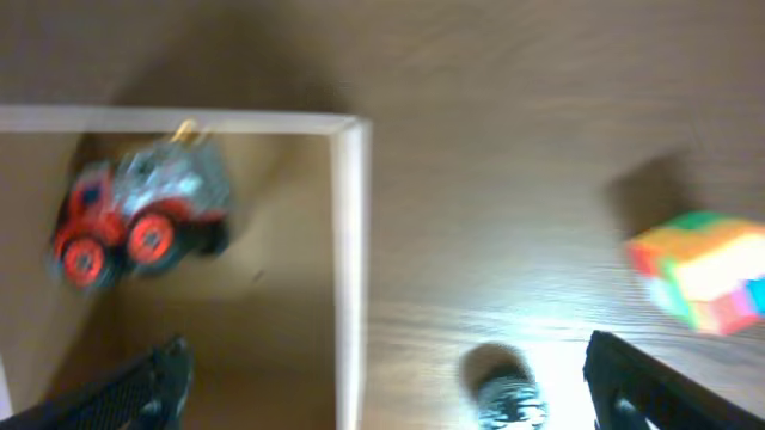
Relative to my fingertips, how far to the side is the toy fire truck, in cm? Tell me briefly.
Should be 12.9 centimetres left.
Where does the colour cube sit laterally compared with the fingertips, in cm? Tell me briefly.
Roughly 18.0 centimetres right for the colour cube.
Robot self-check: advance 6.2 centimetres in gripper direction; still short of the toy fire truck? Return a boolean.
True
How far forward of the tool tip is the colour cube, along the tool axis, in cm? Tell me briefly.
Close to 11.8 centimetres.
